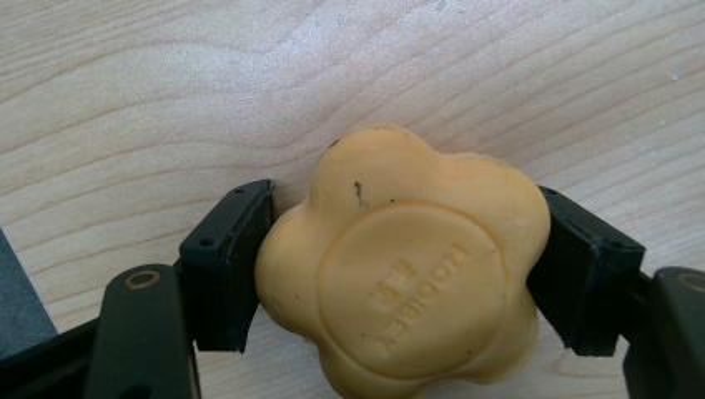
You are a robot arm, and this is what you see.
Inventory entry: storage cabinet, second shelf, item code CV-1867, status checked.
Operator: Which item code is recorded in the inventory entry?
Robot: The recorded item code is CV-1867.
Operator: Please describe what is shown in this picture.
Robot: A yellow-orange, flower-shaped object with a raised circular rim and embossed lettering is positioned between two black gripper jaws above a light wood-grain surface.
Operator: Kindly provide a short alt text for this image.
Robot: A flower-shaped, yellow-orange item between black gripper jaws over a wood-grain surface.
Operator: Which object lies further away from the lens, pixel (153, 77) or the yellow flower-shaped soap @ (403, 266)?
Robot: Pixel (153, 77)
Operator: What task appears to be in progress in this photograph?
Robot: The gripper appears to be grasping an object over a surface.
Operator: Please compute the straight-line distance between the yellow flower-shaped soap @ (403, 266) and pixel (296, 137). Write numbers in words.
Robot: Five centimetres
